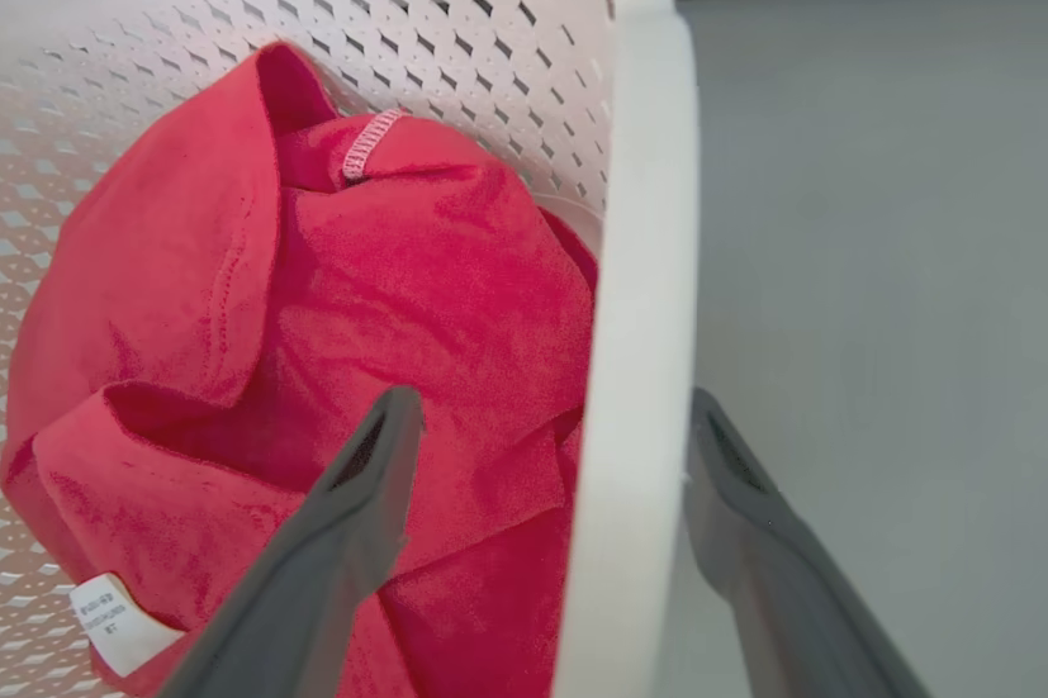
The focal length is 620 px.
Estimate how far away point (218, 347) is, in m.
0.171
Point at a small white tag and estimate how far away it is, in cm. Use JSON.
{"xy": [126, 632], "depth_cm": 16.9}
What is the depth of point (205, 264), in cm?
17.6
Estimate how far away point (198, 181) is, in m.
0.180
